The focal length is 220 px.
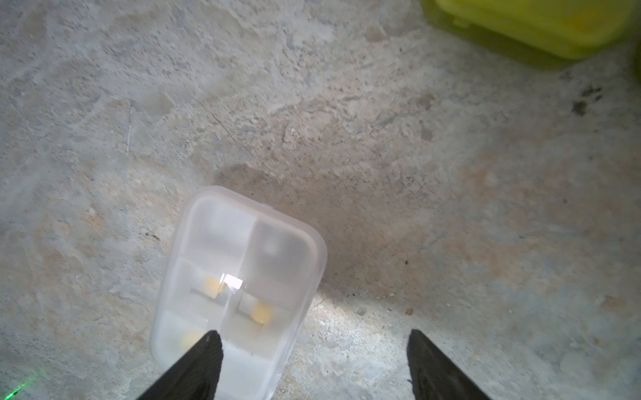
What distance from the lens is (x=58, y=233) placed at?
5.57 inches

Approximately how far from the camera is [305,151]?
0.113m

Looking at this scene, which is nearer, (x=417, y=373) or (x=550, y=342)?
(x=417, y=373)

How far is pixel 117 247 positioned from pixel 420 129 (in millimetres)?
181

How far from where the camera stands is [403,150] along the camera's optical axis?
0.351 feet

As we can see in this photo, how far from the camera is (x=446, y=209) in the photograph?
10.9 cm

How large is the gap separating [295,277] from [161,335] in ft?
0.318

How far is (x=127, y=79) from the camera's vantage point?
120mm

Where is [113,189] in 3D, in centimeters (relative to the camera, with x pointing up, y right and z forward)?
(1.3, -11.6, 13.2)

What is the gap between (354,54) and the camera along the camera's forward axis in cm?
10.4

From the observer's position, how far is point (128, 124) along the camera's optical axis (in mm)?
124

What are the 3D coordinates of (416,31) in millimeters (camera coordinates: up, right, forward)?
(74, 46, 98)

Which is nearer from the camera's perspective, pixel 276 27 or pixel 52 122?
pixel 276 27

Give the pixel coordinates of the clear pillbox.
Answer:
[239,263]

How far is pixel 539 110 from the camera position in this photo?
97mm

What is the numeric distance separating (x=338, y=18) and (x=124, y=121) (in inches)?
4.84

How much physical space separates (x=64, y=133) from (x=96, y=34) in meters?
0.055
